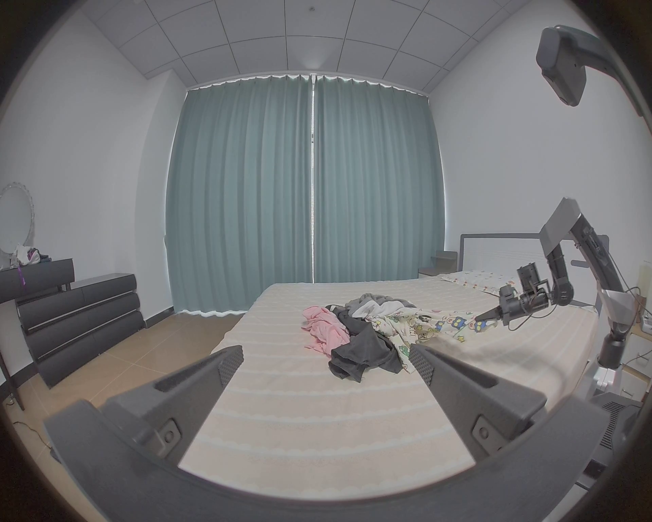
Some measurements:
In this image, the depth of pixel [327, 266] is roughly 1.81 meters.
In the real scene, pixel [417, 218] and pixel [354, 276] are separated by 1.02 meters, point to point.
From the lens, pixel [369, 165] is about 1.75 meters away.
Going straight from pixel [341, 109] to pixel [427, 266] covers 2.14 meters.
